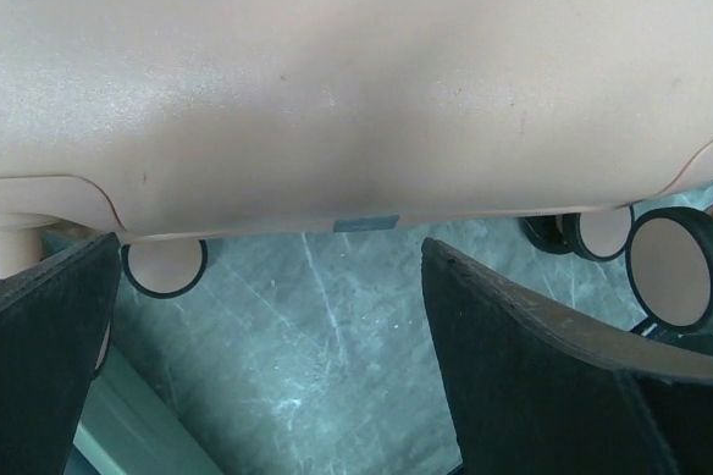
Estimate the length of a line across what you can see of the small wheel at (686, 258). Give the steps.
Actual size: about 5.4 cm
Edge pixels: (686, 208), (686, 332)
Size in pixels = 332 - 208 = 124 px
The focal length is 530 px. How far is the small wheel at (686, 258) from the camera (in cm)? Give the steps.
Distance from the camera = focal length * actual size / size in pixels = 530 * 5.4 / 124 = 23.1 cm
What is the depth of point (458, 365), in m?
0.117
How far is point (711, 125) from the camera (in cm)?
17.4
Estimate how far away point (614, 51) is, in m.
0.167
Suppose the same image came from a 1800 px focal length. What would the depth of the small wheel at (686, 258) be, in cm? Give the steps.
Distance from the camera = focal length * actual size / size in pixels = 1800 * 5.4 / 124 = 78.4 cm
